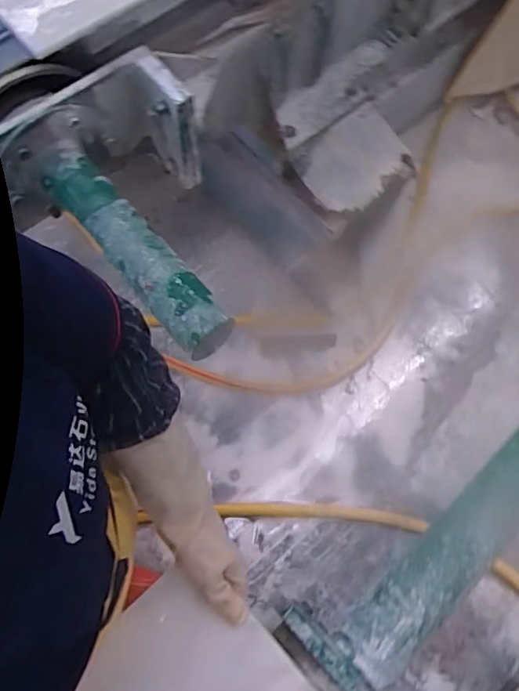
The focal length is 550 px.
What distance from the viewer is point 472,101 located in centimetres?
175.1

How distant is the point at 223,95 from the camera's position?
1.11m

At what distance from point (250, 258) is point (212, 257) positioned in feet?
0.39

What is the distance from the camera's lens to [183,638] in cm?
56.5

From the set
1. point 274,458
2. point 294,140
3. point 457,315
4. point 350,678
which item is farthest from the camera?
point 457,315

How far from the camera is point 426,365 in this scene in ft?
4.78

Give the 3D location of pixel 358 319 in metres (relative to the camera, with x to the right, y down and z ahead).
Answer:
(0.273, -0.072, 1.527)

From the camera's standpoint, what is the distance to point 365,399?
1415 mm

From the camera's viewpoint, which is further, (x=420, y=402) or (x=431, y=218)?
(x=431, y=218)

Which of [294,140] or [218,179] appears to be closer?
[294,140]

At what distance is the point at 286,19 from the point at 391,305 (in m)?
0.78

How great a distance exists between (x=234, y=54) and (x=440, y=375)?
2.975 ft

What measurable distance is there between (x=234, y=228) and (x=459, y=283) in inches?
25.84

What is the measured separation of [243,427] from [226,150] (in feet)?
2.27

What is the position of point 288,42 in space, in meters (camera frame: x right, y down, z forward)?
(0.056, -0.594, 1.086)

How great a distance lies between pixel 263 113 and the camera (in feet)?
3.83

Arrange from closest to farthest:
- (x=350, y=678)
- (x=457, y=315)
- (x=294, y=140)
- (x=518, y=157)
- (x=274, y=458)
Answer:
(x=350, y=678) → (x=294, y=140) → (x=274, y=458) → (x=457, y=315) → (x=518, y=157)

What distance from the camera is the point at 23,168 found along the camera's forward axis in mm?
840

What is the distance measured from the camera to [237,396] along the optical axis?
1423 millimetres

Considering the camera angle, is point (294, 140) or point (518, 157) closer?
point (294, 140)

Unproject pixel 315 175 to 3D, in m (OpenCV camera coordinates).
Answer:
(0.123, -0.374, 1.218)

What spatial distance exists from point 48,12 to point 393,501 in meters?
1.15

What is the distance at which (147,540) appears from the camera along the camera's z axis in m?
1.28
